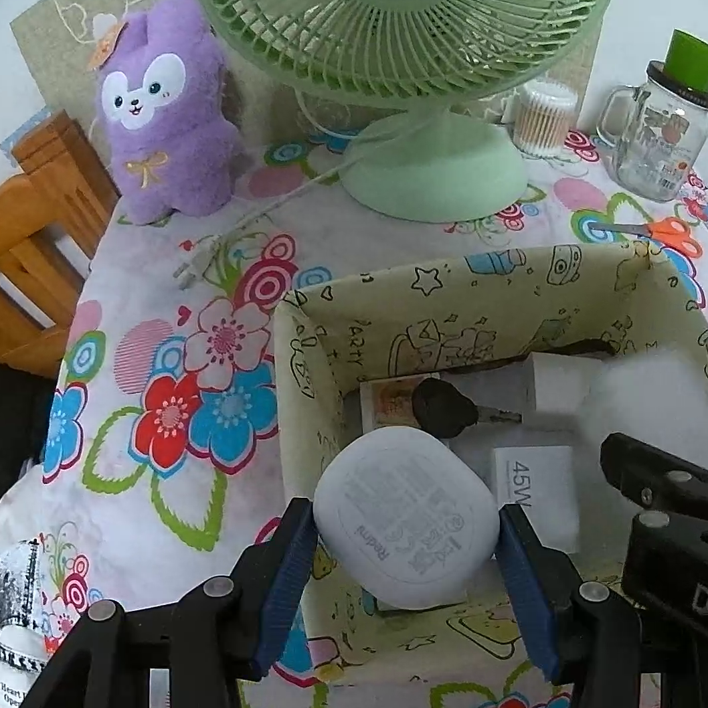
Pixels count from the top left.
Which way should the camera pan to bring the purple plush toy to the middle of the frame: left or right? Left
Using only one horizontal arrow key, which one, left or right, walks a crosshair from the black car key @ <444, 408> onto the purple plush toy? Left
